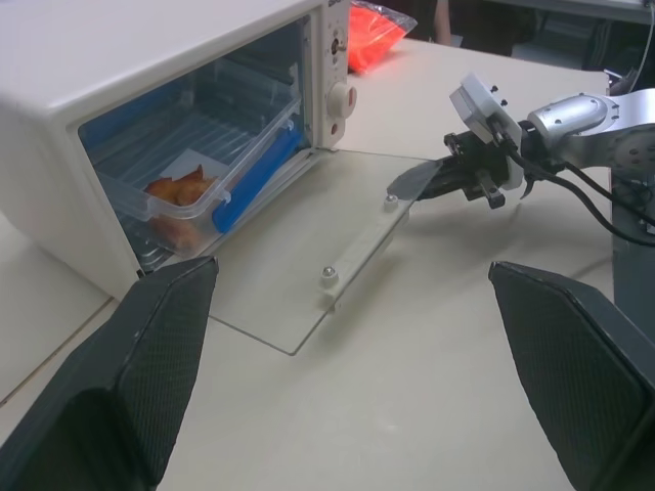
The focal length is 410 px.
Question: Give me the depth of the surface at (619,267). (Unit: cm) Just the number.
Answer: 35.8

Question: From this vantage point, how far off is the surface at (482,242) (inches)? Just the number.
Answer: 14.8

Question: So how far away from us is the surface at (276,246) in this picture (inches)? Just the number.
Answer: 14.7

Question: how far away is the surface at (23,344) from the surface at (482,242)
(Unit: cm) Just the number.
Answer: 39.8

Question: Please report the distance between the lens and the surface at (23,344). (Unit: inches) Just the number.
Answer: 12.3

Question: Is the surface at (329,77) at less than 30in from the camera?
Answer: yes

